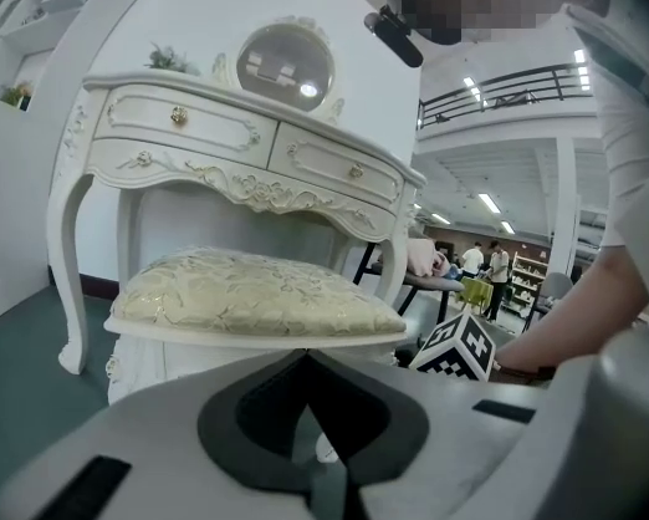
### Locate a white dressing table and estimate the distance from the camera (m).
[245, 147], 0.338 meters

